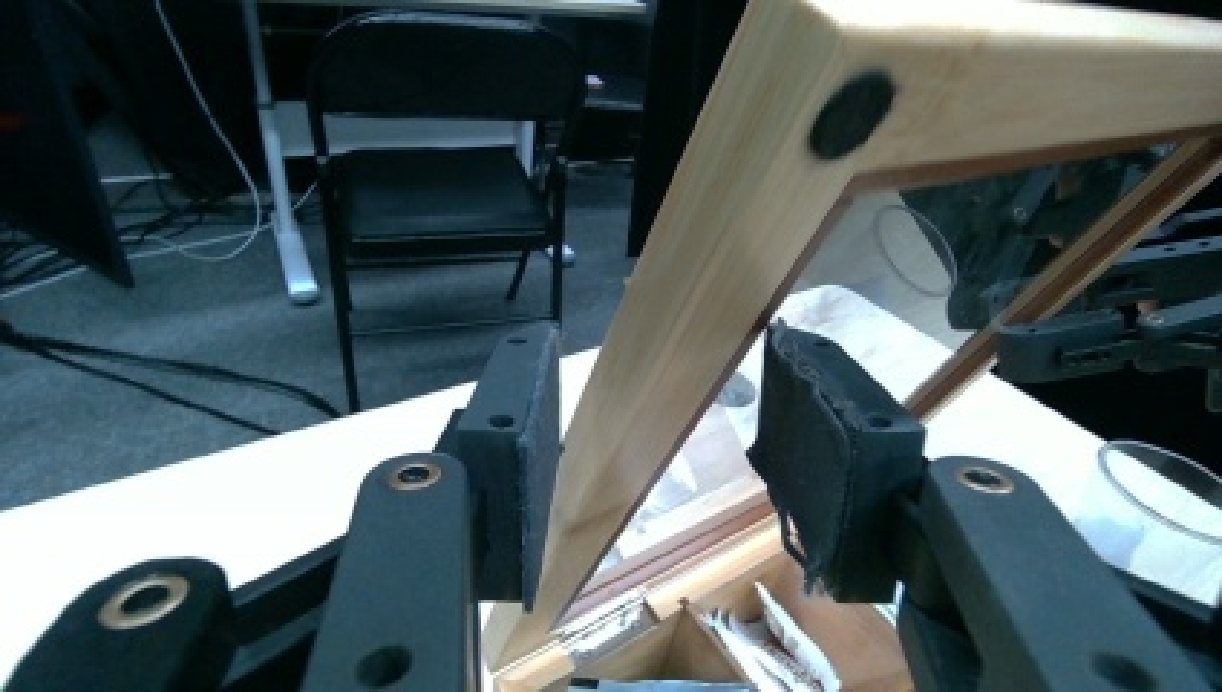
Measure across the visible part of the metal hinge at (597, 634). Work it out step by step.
True size ≈ 3.6 cm
Edge pixels: (565, 651), (647, 610)
Size in the image = sqrt((647 - 565)^2 + (651 - 610)^2) = 92 px
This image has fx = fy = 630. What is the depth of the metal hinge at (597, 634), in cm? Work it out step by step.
Depth = focal length * true size / size in the image = 630 * 3.6 / 92 = 24.7 cm
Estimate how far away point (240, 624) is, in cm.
6.0
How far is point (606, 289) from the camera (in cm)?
182.3
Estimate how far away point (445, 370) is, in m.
1.463
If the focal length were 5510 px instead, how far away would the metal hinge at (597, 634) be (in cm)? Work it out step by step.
Depth = focal length * true size / size in the image = 5510 * 3.6 / 92 = 215.6 cm
